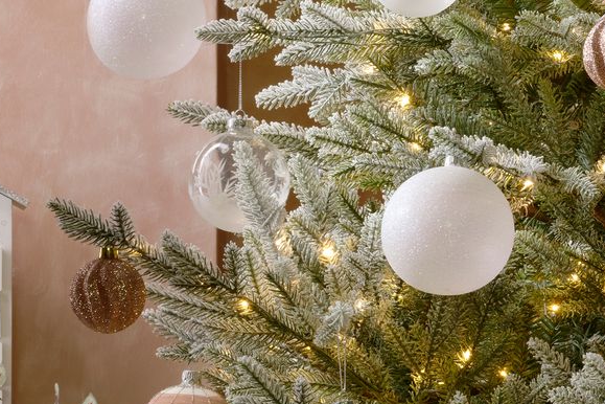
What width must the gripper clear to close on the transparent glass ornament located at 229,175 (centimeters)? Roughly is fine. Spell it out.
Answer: nine centimetres
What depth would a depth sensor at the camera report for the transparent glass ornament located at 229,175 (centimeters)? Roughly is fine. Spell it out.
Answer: one hundred fifty-six centimetres
